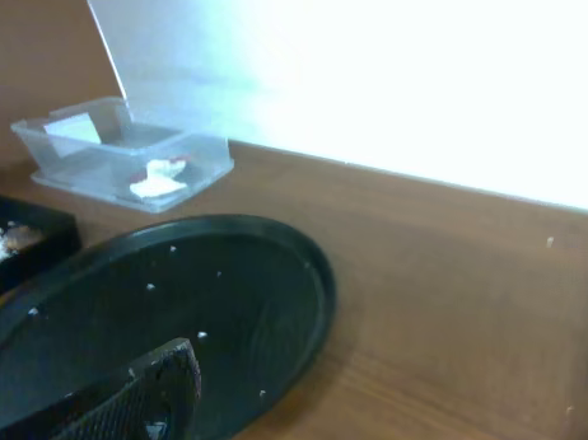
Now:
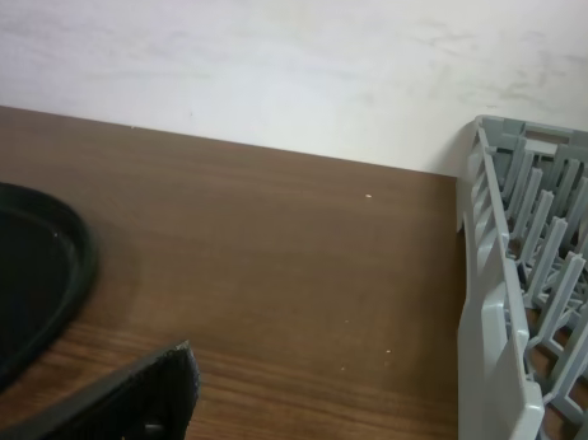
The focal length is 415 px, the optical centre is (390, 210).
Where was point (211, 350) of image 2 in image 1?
[420, 380]
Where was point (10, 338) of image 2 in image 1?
[291, 347]
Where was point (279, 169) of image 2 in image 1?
[465, 209]
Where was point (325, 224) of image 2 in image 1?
[508, 269]
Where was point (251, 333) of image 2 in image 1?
[449, 370]
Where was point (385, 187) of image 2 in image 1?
[566, 231]
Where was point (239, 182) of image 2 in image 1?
[432, 221]
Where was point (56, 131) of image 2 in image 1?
[296, 171]
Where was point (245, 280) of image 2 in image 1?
[442, 320]
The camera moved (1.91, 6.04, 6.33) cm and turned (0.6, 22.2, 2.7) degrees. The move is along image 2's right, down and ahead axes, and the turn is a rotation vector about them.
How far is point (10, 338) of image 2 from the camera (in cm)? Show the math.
Match in image 1: (291, 347)
Lens distortion: small
Without the rotation = (291, 347) rotated by (-0.6, -22.2, -2.7) degrees = (101, 389)
Disparity in x = 101 − 10 = 91 px
Pixels from centre = 101 − 390 = -289 px
Depth = (focal length × move right − pixels from centre × move ahead) ÷ disparity = (415 × 1.91 − (-289) × 6.33) ÷ 91 = (792.65 − (-1829.37)) ÷ 91 = 2622.02 ÷ 91 = 28.8 cm
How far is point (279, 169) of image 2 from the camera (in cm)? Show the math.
Match in image 1: (465, 209)
Lens distortion: small
Without the rotation = (465, 209) rotated by (-0.6, -22.2, -2.7) degrees = (302, 214)
Disparity in y = 214 − 169 = 45 px
Pixels from centre = 214 − 210 = 4 px
Depth = (focal length × move down − pixels from centre × move ahead) ÷ disparity = (415 × 6.04 − 4 × 6.33) ÷ 45 = (2506.6 − 25.32) ÷ 45 = 2481.28 ÷ 45 = 55.1 cm
